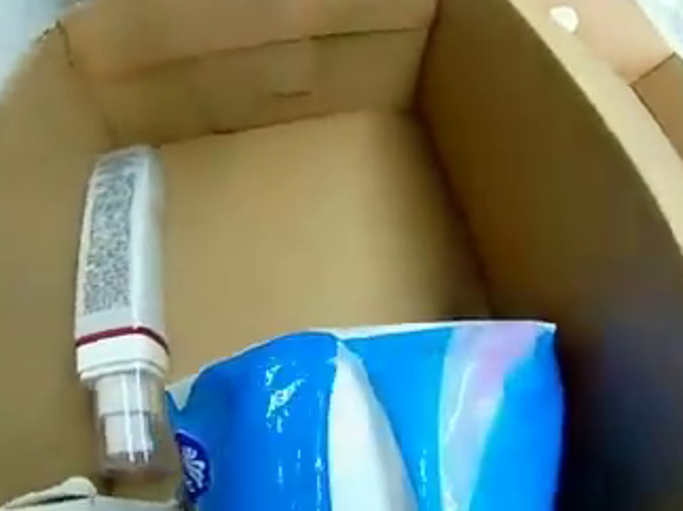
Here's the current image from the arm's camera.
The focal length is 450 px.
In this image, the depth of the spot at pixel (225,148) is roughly 7.6 in.
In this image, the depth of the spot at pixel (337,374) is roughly 3.3 in.
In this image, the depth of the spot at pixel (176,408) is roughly 3.7 in.
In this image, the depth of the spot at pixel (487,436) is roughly 3.0 in.
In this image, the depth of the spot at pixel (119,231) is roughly 5.5 in.
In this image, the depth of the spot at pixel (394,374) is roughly 3.3 in.
